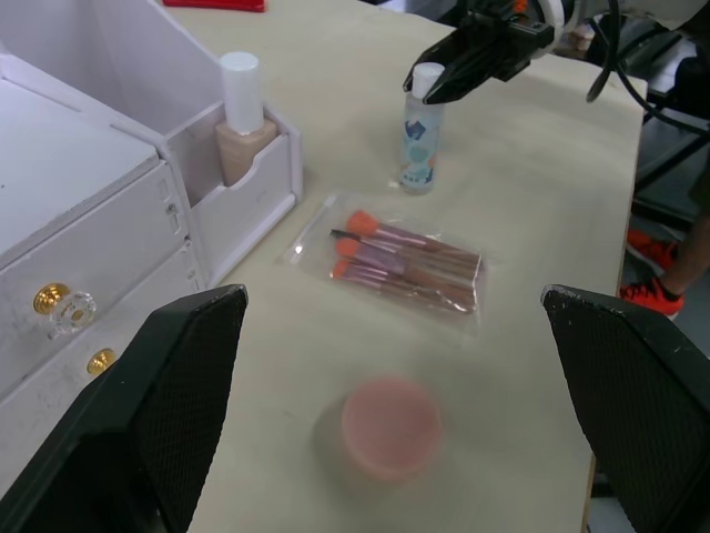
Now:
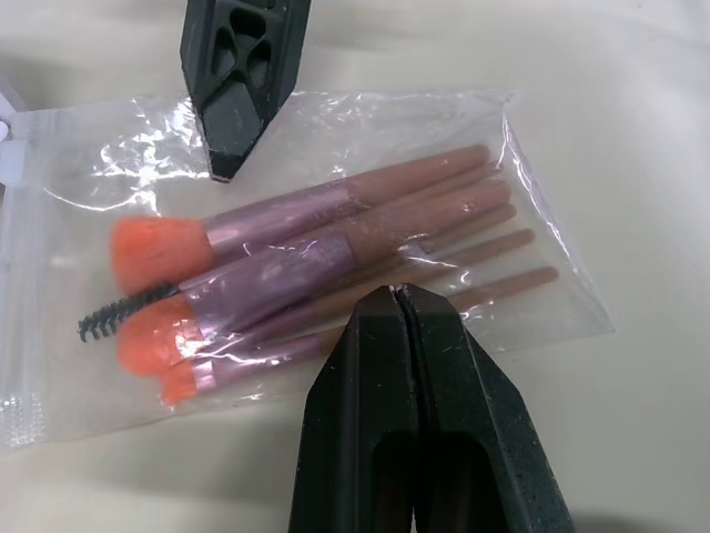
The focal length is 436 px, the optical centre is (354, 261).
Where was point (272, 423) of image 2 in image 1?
[368, 325]
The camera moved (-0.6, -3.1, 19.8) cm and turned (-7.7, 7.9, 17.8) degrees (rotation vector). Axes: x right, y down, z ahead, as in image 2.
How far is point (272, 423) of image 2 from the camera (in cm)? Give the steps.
In image 1: (368, 325)
Lens distortion: small
With the camera's turn undone = (368, 325) rotated by (7.7, -7.9, -17.8) degrees = (319, 269)
Disparity in y = 269 - 423 = -154 px
Pixels from centre = 269 - 261 = 8 px
Depth = (focal length * move down - pixels from centre * move ahead) / disparity = (436 * (-3.1) - 8 * 19.8) / (-154) = (-1351.6 - 158.4) / (-154) = -1510 / (-154) = 9.8 cm
